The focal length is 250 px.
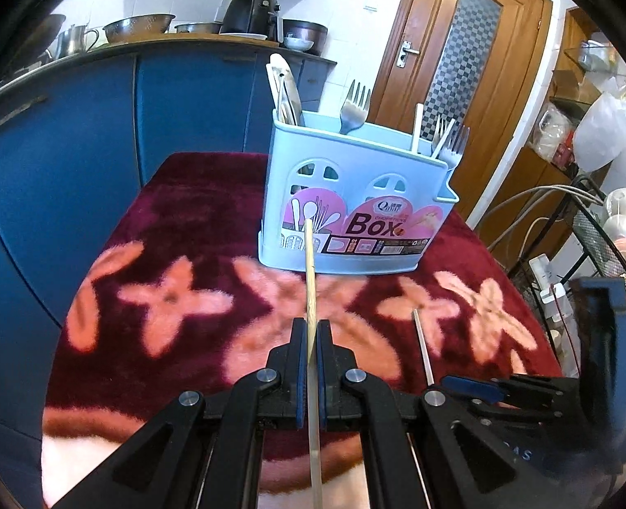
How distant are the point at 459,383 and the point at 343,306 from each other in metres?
0.124

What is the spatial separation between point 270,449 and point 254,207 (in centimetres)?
26.9

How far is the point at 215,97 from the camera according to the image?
0.607 metres

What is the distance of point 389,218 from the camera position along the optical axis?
0.215 meters

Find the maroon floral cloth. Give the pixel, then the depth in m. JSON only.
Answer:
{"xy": [184, 218], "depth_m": 0.270}

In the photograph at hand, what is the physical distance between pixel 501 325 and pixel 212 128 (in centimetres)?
84.7

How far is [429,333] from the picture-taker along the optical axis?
0.707 ft

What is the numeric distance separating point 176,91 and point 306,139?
1.828ft

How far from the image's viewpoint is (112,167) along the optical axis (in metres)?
0.402

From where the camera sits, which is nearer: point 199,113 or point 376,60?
point 199,113

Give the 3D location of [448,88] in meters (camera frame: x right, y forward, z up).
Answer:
(0.769, 1.058, 0.955)

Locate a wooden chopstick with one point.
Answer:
[310, 268]

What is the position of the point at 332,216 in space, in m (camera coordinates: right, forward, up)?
(0.016, 0.208, 0.032)

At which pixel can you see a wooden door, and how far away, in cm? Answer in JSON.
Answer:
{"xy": [459, 70], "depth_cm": 96.3}

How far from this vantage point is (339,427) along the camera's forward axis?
64 mm

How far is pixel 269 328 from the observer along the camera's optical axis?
19.1 cm

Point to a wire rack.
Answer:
(604,243)

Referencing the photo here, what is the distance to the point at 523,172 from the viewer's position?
904 millimetres

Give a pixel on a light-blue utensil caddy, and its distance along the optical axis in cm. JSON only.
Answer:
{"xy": [349, 161], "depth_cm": 17.6}

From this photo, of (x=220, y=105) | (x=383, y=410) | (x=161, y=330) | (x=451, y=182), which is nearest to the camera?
(x=383, y=410)

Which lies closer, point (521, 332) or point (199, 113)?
point (521, 332)

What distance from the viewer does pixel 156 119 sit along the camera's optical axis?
1.503 ft
